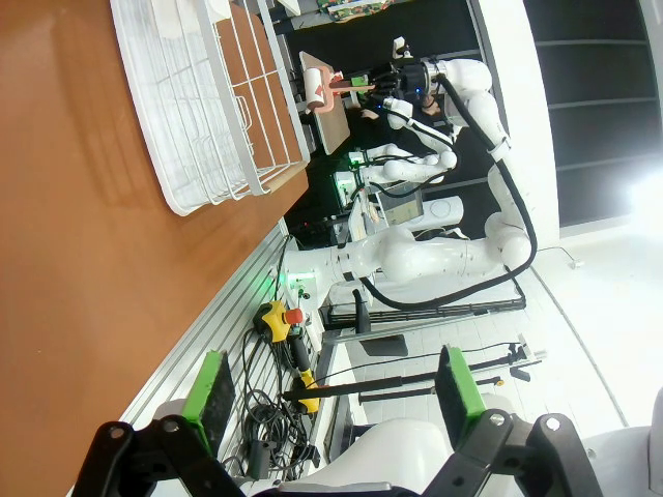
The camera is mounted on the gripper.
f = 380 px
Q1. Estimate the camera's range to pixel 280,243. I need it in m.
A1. 1.1 metres.

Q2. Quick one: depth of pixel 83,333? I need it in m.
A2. 0.3 metres.

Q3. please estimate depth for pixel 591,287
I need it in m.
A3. 3.1 metres.

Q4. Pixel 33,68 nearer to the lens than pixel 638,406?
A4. Yes.

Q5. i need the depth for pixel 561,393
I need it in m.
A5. 2.3 metres.

